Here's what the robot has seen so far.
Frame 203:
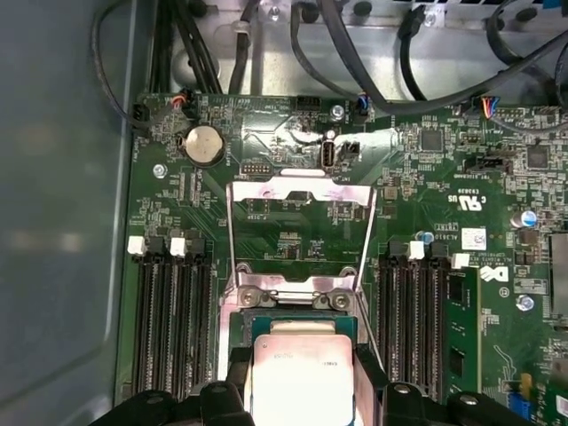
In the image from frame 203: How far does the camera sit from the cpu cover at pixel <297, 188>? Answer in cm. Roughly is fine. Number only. 14
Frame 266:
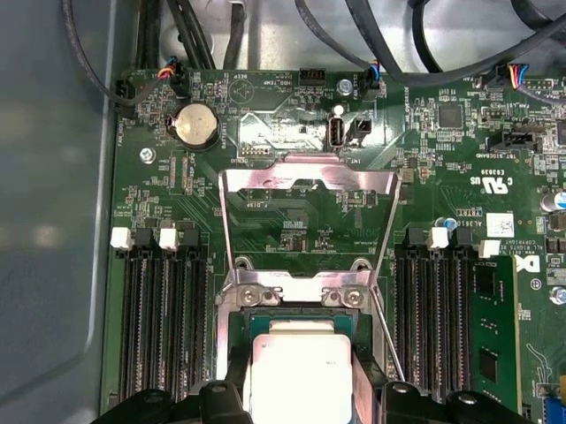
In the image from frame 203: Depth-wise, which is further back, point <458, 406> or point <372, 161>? point <372, 161>
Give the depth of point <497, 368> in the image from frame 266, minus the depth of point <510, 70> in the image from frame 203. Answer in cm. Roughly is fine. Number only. -4
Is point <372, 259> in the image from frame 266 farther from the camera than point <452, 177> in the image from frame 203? No.
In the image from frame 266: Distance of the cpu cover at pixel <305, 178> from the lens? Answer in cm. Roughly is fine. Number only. 17
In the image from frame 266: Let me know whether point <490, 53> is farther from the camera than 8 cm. Yes.
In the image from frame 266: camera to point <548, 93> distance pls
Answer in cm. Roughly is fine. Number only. 17
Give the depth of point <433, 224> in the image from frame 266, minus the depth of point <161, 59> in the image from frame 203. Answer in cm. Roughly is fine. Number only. -4
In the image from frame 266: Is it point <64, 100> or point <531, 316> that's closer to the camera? point <64, 100>
